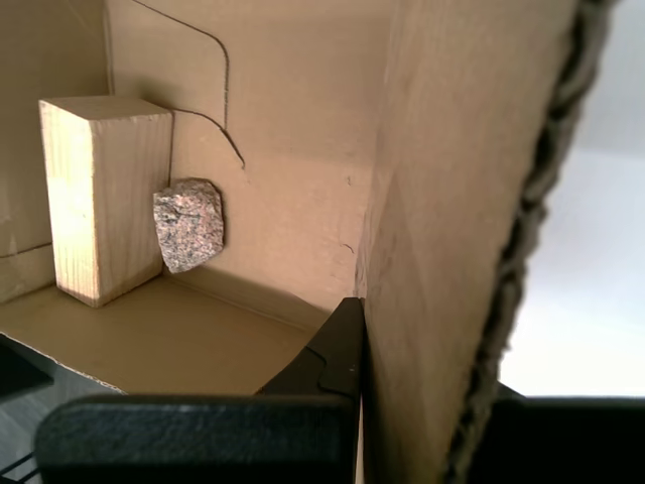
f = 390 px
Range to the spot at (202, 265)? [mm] 279 mm
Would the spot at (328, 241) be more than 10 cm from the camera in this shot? Yep
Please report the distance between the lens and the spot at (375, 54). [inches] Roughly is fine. 7 in
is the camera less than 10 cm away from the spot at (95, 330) Nope
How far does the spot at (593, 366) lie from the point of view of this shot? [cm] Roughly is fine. 19 cm
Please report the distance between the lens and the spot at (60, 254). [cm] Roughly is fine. 24 cm
